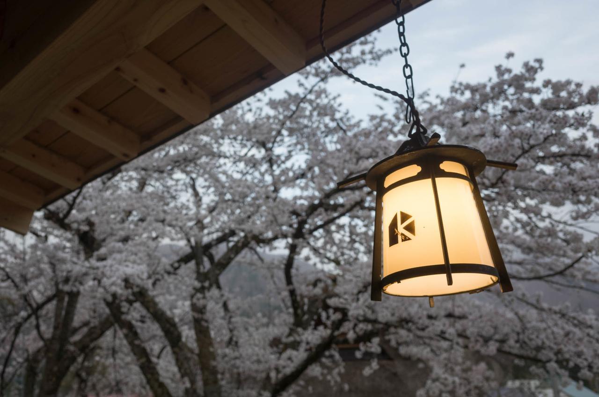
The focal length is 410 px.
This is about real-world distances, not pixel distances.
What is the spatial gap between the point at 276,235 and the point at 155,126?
4.45 m

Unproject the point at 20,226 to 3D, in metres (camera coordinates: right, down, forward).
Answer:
(-1.94, 0.20, 2.88)

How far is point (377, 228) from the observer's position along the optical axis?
1.27 m

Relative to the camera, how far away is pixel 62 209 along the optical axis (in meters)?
6.68

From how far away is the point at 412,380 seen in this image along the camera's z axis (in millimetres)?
8992

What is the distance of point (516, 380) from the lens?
32.8 feet

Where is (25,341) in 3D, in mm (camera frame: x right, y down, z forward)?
(-6784, 3540, 10242)

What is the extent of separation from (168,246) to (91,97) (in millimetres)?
8578

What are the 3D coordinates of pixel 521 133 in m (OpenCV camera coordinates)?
(2.27, -0.66, 4.23)

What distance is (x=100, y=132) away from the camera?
216 centimetres

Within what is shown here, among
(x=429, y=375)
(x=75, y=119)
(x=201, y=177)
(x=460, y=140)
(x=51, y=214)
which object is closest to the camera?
(x=75, y=119)

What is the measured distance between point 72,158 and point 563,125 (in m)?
4.67

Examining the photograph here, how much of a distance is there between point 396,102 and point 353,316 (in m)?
3.33

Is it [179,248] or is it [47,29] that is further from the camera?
[179,248]

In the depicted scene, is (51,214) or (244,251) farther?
(244,251)

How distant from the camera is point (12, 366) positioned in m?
10.7

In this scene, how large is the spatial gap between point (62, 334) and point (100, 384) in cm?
516

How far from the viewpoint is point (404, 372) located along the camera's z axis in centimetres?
910

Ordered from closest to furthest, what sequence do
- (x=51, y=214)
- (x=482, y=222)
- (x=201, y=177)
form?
(x=482, y=222) < (x=51, y=214) < (x=201, y=177)

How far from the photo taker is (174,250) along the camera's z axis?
9.70 m

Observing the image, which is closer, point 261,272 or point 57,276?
point 57,276

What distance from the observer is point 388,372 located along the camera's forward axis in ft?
30.3

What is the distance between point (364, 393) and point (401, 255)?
9.10 meters
